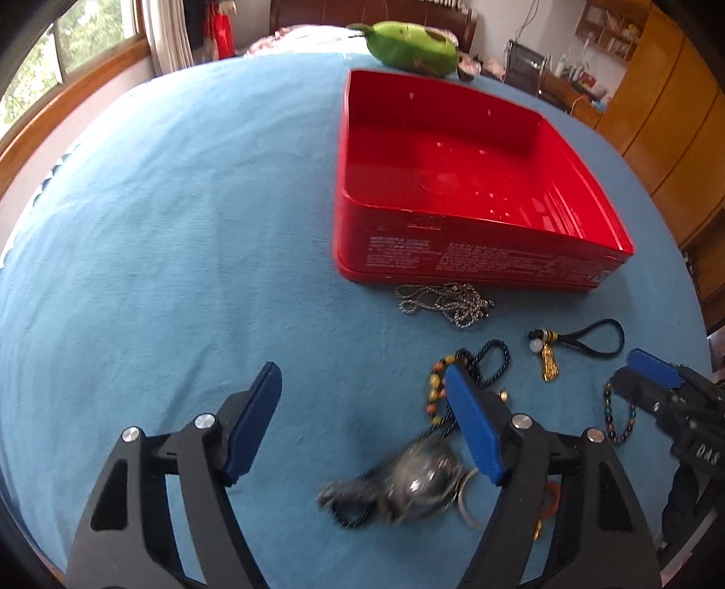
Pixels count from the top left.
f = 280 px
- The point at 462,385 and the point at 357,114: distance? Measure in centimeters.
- Just about 29.7 centimeters.
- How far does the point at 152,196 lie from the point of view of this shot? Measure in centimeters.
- It's 20.4 centimeters away.
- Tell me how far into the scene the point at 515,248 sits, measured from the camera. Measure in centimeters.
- 15.1 centimeters.
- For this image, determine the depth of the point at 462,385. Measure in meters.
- 0.099 meters or so.
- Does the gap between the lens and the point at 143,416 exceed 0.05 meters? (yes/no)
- Yes.
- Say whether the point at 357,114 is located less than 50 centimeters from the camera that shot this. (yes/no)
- Yes.
